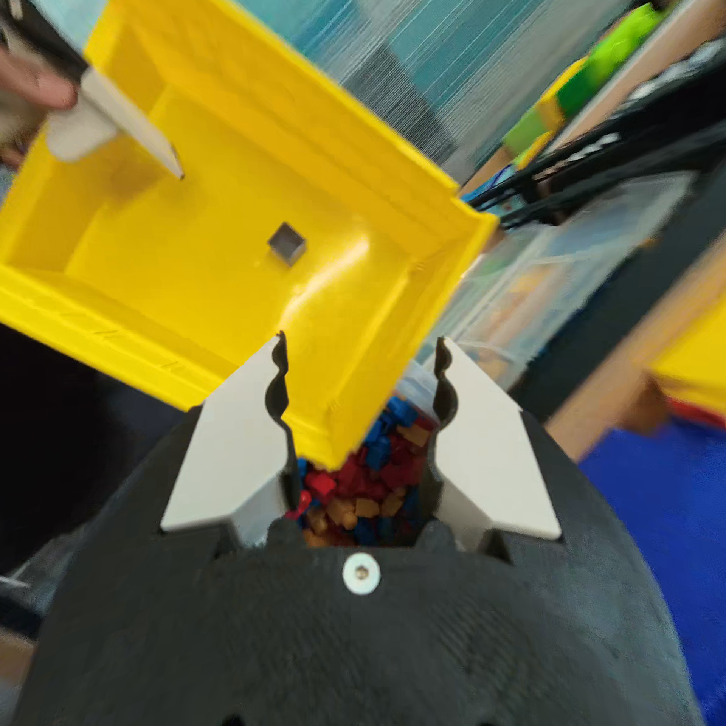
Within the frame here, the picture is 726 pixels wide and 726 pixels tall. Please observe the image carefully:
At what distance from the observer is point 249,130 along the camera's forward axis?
0.821 ft

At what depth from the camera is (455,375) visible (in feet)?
0.339

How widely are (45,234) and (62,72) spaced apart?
4.15 inches

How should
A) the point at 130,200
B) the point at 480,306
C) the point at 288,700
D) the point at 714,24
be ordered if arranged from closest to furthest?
the point at 288,700 < the point at 130,200 < the point at 480,306 < the point at 714,24

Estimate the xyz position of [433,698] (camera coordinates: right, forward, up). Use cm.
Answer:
(0.9, 3.8, -4.2)

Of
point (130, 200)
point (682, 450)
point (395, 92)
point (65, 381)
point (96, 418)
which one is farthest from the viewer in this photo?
point (395, 92)

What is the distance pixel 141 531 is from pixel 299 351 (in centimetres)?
23.6

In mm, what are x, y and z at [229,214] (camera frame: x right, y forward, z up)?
(-116, 265, 129)

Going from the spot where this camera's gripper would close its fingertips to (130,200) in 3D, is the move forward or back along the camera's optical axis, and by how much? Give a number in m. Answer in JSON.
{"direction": "forward", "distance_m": 0.100}

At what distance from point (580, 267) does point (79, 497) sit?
2.046 feet

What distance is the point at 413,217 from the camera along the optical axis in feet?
0.811

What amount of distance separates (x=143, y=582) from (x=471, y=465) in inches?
2.67

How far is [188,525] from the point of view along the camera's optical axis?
60mm

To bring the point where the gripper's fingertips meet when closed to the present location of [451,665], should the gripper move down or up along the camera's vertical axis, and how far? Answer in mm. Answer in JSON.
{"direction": "down", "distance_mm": 55}

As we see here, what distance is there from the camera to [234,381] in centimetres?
9.9

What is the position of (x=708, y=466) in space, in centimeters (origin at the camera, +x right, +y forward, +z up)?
(17.8, 15.7, -5.3)

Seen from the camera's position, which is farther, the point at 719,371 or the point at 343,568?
the point at 719,371

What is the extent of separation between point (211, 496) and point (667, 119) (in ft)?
2.235

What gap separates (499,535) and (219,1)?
27.4 cm

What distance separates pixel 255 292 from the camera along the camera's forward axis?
278mm

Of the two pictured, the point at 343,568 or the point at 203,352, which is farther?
the point at 203,352

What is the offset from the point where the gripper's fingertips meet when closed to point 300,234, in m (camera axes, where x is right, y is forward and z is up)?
(-0.057, 0.123, 0.102)

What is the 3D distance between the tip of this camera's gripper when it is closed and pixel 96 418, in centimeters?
35.0

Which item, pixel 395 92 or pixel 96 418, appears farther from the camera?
pixel 395 92

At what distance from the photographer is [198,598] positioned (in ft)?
0.154

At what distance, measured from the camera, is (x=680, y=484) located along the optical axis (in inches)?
6.34

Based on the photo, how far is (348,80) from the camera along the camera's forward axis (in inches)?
44.81
